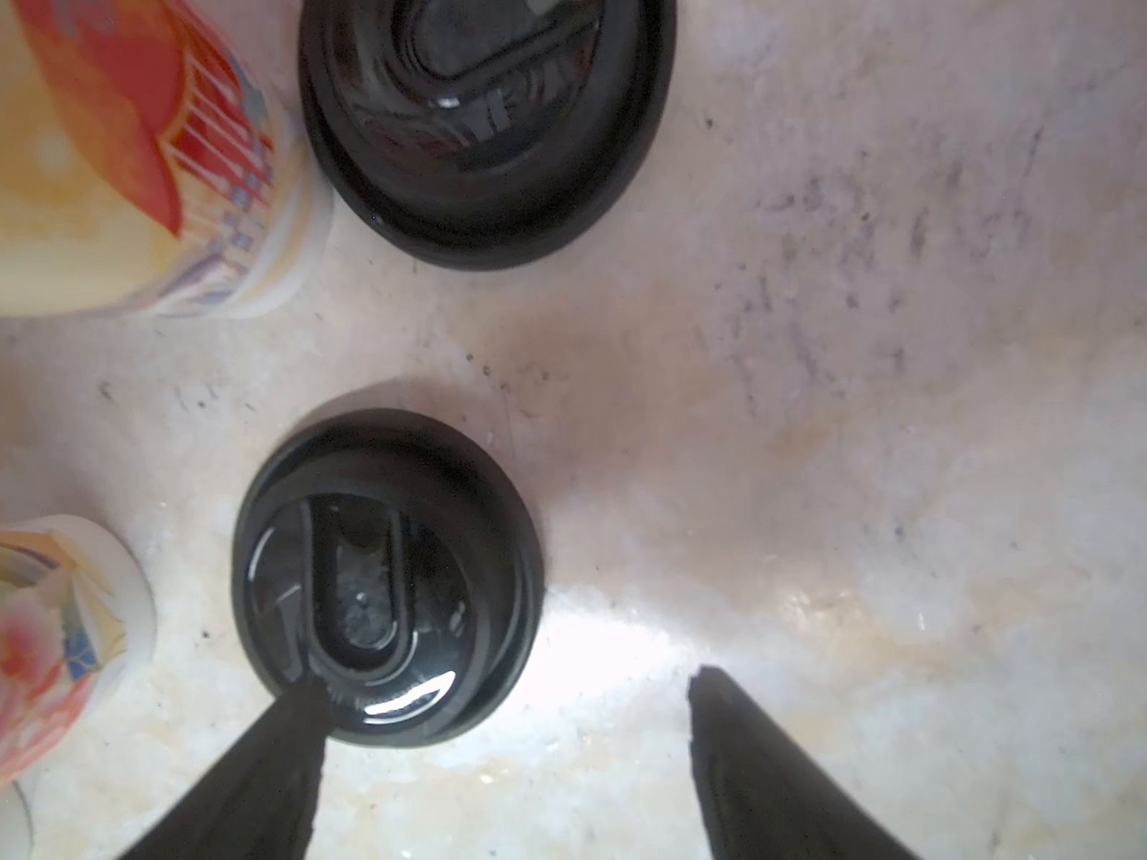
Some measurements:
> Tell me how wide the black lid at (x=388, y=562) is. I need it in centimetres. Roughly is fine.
8 centimetres.
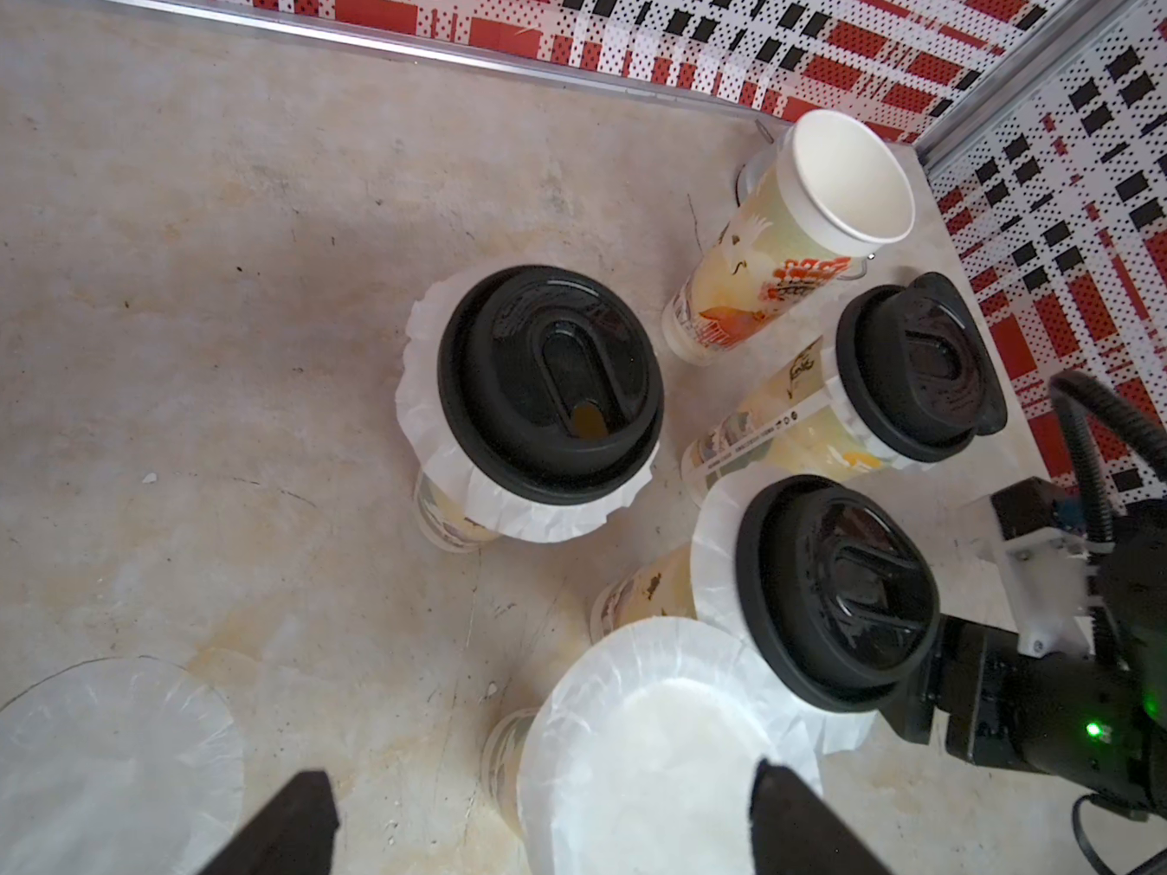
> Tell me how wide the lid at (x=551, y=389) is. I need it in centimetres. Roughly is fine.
8 centimetres.
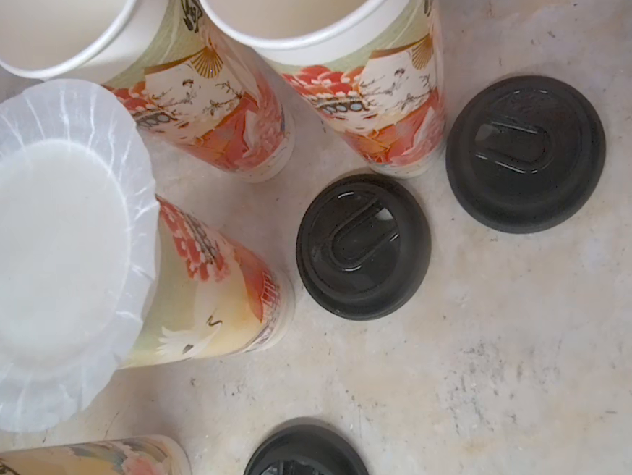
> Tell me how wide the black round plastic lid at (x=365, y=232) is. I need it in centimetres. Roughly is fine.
9 centimetres.
